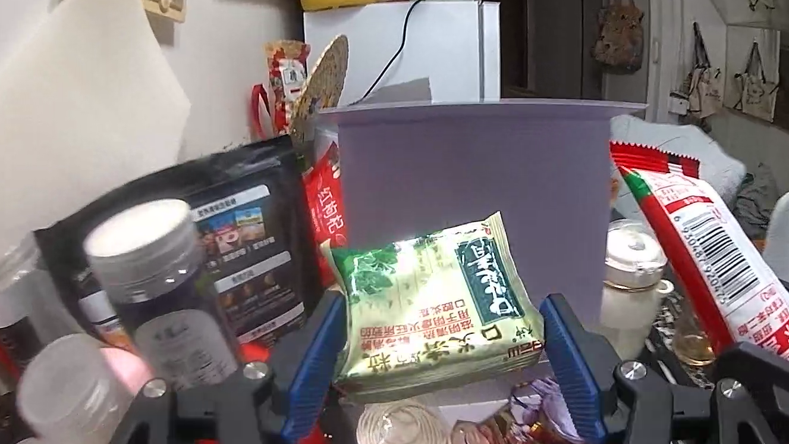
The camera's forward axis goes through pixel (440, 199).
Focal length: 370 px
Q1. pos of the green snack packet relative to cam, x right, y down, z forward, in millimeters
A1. (-1, 33, 112)

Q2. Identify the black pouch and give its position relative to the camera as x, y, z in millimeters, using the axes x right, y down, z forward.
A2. (-145, 30, 246)

